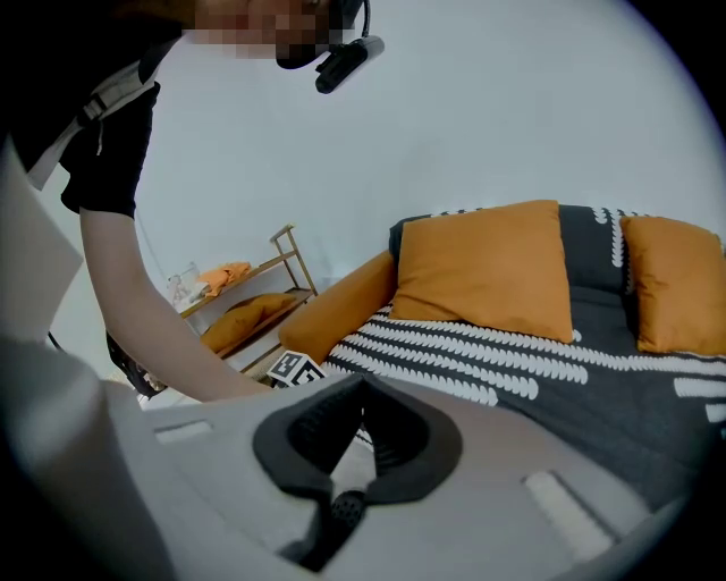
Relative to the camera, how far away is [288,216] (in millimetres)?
1034

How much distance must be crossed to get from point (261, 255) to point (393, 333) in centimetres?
89.2

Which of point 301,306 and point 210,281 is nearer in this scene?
point 210,281

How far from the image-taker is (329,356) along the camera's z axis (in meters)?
0.49

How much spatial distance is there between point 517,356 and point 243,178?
1.42 m

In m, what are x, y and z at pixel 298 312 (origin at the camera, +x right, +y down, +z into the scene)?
(-0.196, 0.069, 0.500)

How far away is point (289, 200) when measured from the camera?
40.20 inches

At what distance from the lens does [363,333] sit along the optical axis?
550 millimetres

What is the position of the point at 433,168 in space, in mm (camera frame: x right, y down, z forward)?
(277, -476, 561)

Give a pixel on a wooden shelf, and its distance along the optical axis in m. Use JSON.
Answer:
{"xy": [269, 266], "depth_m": 0.735}

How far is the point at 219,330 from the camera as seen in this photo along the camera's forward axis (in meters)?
0.58

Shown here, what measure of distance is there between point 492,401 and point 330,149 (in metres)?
1.17

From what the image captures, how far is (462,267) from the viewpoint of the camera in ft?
1.42

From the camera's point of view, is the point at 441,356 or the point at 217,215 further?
the point at 217,215

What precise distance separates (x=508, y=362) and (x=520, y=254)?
26.6 centimetres

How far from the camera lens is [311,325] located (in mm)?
477

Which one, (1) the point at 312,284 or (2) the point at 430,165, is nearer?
(2) the point at 430,165

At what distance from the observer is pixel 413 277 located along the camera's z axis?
52.9 centimetres
